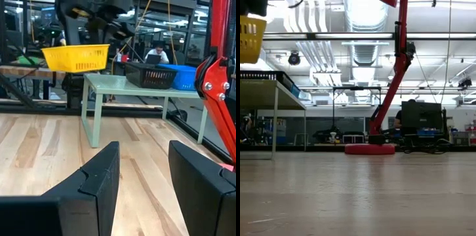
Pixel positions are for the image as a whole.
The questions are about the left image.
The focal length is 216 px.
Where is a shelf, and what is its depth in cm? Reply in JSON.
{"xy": [143, 91], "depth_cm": 51.7}
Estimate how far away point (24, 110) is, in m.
0.710
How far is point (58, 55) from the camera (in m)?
0.503
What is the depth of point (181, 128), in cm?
74.0
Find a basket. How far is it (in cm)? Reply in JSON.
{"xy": [76, 57], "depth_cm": 48.4}
